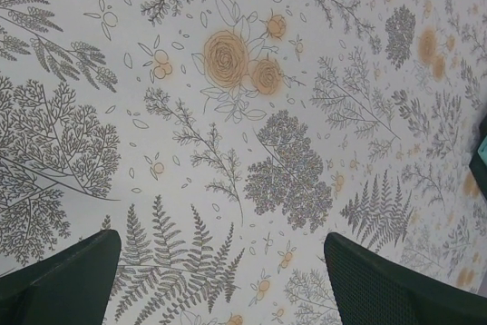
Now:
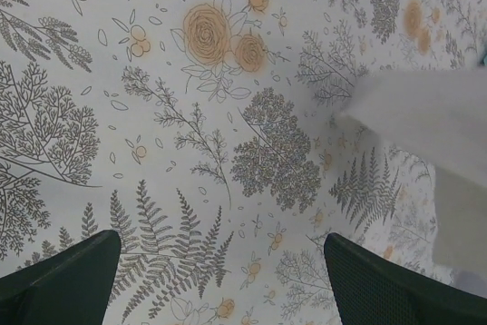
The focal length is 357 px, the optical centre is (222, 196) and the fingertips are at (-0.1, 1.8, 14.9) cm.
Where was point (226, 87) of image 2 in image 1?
[242, 109]
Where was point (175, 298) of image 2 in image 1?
[185, 311]
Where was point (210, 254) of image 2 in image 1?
[221, 270]
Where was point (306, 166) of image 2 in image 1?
[318, 187]
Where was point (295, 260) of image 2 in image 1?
[304, 280]
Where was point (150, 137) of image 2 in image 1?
[167, 154]
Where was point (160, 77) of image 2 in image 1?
[179, 98]
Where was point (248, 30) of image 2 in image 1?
[265, 55]
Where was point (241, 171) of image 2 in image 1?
[254, 189]
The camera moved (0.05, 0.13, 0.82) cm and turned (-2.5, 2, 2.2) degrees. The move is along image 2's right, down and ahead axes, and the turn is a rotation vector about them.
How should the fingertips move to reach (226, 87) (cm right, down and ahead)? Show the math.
Same point in image 1: (242, 109)
Lens distortion: small
With the camera's turn undone = (242, 109) rotated by (2.5, -2, -2.2) degrees = (226, 92)
Shift in y = 92 - 87 = 5 px, too small to triangulate
Depth by eye ≈ 26.2 cm
Right of the camera = (x - centre x) * depth / focal length = (226 - 222) * 26.2 / 357 = 0.3 cm
Down from the camera = (y - centre y) * depth / focal length = (87 - 196) * 26.2 / 357 = -8.0 cm
Offset = (right, down, depth) - fingertips = (0.3, -8.0, 26.2) - (-0.1, 1.8, 14.9) = (0.4, -9.8, 11.3) cm
Between the fingers? no
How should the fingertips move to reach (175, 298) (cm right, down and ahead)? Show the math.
Same point in image 1: (185, 311)
Lens distortion: small
With the camera's turn undone = (185, 311) rotated by (2.5, -2, -2.2) degrees = (177, 296)
Shift in x = 177 - 175 = 2 px, too small to triangulate
Depth by eye ≈ 27.5 cm
Right of the camera = (x - centre x) * depth / focal length = (175 - 222) * 27.5 / 357 = -3.6 cm
Down from the camera = (y - centre y) * depth / focal length = (298 - 196) * 27.5 / 357 = 7.9 cm
Offset = (right, down, depth) - fingertips = (-3.6, 7.9, 27.5) - (-0.1, 1.8, 14.9) = (-3.5, 6.1, 12.6) cm
Between the fingers? no
